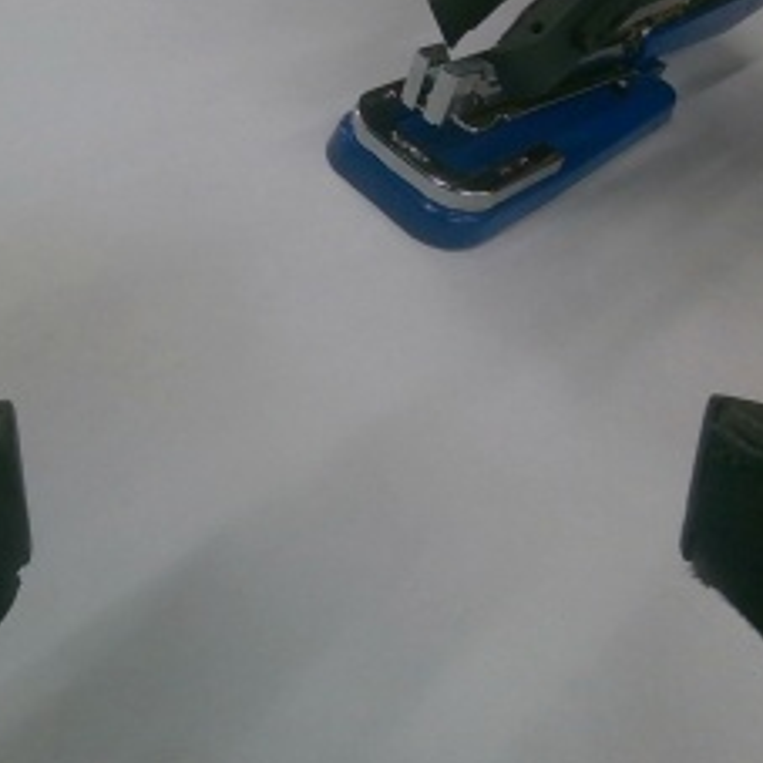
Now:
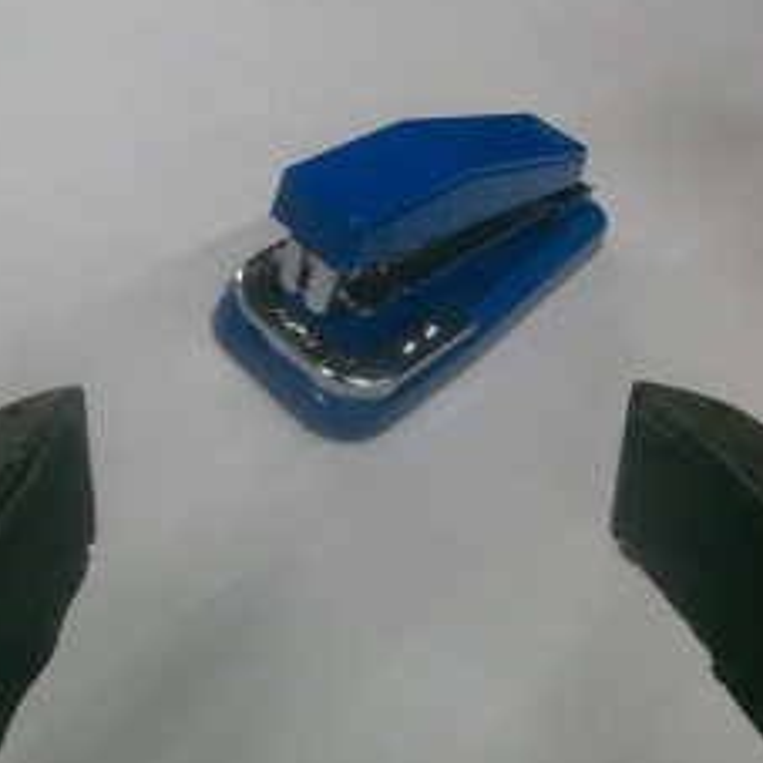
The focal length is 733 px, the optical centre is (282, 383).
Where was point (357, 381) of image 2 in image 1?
[464, 192]
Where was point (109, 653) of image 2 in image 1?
[259, 384]
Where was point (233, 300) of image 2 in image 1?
[349, 130]
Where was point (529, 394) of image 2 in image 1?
[604, 230]
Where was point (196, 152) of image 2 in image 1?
[299, 22]
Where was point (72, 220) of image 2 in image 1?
[194, 66]
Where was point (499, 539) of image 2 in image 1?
[581, 333]
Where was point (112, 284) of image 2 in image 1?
[235, 118]
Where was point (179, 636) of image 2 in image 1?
[317, 377]
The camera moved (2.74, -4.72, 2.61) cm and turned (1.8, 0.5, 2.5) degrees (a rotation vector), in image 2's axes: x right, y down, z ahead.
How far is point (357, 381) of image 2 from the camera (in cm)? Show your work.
Same point in image 1: (464, 192)
Lens distortion: small
Corrected for the turn = (464, 192) rotated by (-1.8, -0.5, -2.5) degrees = (448, 209)
Disparity in y = 209 − 381 = -172 px
Pixels from centre = 209 − 383 = -174 px
Depth = (focal length × move down − pixels from centre × move ahead) / disparity = (733 × (-4.72) − (-174) × 2.61) / (-172) = (-3459.76 − (-454.14)) / (-172) = -3005.62 / (-172) = 17.5 cm
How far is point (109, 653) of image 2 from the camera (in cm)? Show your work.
Same point in image 1: (259, 384)
Lens distortion: small
Corrected for the turn = (259, 384) rotated by (-1.8, -0.5, -2.5) degrees = (253, 408)
Disparity in y = 408 − 653 = -245 px
Pixels from centre = 408 − 383 = 25 px
Depth = (focal length × move down − pixels from centre × move ahead) / disparity = (733 × (-4.72) − 25 × 2.61) / (-245) = (-3459.76 − 65.25) / (-245) = -3525.01 / (-245) = 14.4 cm
